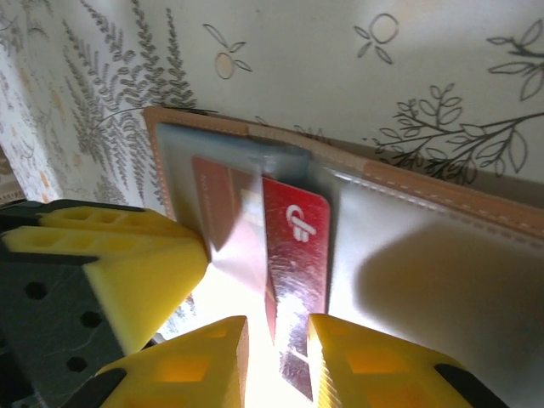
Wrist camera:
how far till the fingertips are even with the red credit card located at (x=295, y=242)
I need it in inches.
about 0.5 inches

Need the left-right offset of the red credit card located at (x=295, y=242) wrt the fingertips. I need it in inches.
0.2 inches to the right

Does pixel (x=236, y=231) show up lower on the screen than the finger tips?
no

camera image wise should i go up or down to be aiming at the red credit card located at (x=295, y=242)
up

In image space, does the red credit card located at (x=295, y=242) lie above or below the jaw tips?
above

